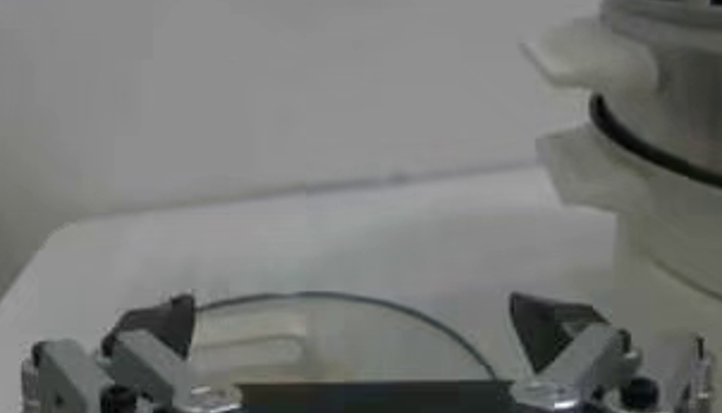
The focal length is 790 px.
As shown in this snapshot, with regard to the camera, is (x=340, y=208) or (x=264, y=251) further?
(x=340, y=208)

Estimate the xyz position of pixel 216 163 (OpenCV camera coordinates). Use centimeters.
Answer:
(-13.8, -4.1, 74.0)

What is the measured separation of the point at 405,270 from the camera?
0.60m

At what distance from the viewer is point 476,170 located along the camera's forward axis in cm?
75.8

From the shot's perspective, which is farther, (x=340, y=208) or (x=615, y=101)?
(x=340, y=208)

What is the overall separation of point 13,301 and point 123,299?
98 mm

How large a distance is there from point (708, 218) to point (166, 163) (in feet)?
1.70

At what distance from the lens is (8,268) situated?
0.77m

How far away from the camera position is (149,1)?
676mm

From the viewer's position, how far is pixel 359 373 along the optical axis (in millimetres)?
494

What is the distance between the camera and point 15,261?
76.4 cm

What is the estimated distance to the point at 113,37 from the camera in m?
0.69

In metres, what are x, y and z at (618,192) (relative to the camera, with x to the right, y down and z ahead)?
(0.116, -0.007, 0.369)

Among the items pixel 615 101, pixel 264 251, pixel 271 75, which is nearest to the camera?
pixel 615 101

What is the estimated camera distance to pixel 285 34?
69.6 centimetres

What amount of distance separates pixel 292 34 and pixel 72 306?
297mm

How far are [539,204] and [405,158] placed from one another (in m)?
0.14

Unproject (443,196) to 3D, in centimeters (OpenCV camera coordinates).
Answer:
(7.2, -1.0, 71.2)

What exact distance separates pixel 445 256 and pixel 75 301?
0.955 ft

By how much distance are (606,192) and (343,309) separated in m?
0.24

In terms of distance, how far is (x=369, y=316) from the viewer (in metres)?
0.55

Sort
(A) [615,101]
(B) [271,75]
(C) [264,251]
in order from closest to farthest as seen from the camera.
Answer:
(A) [615,101]
(C) [264,251]
(B) [271,75]

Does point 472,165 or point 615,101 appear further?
point 472,165
